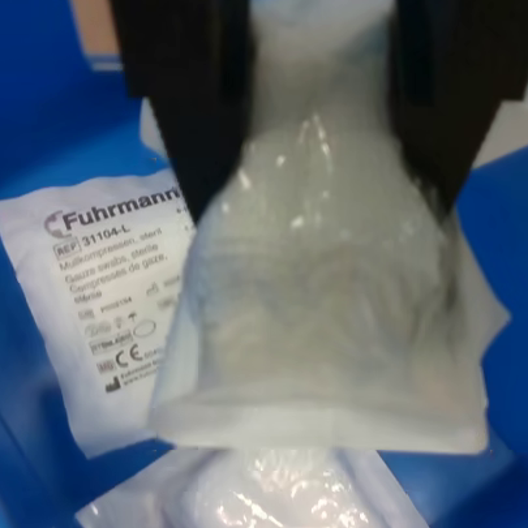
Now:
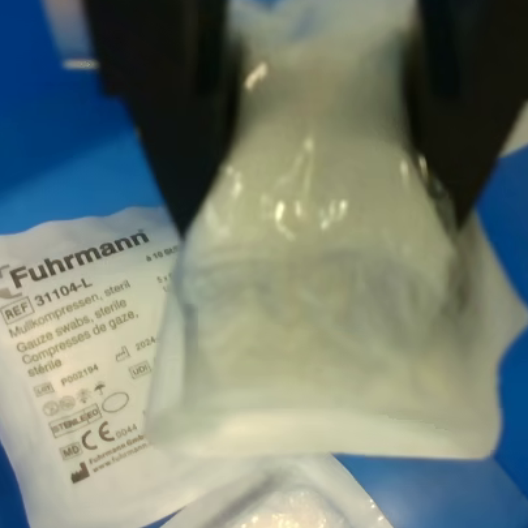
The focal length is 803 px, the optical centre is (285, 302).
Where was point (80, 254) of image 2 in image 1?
[121, 205]
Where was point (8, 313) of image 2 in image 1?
[59, 250]
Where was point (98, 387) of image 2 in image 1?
[131, 316]
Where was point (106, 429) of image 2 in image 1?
[136, 350]
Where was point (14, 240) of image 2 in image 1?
[67, 191]
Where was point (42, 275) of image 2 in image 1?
[89, 220]
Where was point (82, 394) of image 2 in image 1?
[118, 320]
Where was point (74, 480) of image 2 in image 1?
[108, 390]
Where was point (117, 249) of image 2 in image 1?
[153, 202]
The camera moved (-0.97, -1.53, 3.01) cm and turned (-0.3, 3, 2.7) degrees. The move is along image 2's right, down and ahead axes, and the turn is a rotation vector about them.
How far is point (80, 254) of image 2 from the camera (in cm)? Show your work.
Same point in image 1: (121, 205)
Lens distortion: small
Corrected for the turn = (121, 205) rotated by (0.3, -3, -2.7) degrees = (72, 208)
Disparity in y = 208 - 254 = -46 px
Pixels from centre = 208 - 302 = -94 px
Depth = (focal length · move down - pixels from centre · move ahead) / disparity = (803 · (-1.53) - (-94) · 3.01) / (-46) = (-1228.59 - (-282.94)) / (-46) = -945.65 / (-46) = 20.6 cm
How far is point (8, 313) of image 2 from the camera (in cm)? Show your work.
Same point in image 1: (59, 250)
Lens distortion: small
Corrected for the turn = (59, 250) rotated by (0.3, -3, -2.7) degrees = (10, 257)
Disparity in y = 257 - 313 = -56 px
Pixels from centre = 257 - 302 = -45 px
Depth = (focal length · move down - pixels from centre · move ahead) / disparity = (803 · (-1.53) - (-45) · 3.01) / (-56) = (-1228.59 - (-135.45)) / (-56) = -1093.14 / (-56) = 19.5 cm
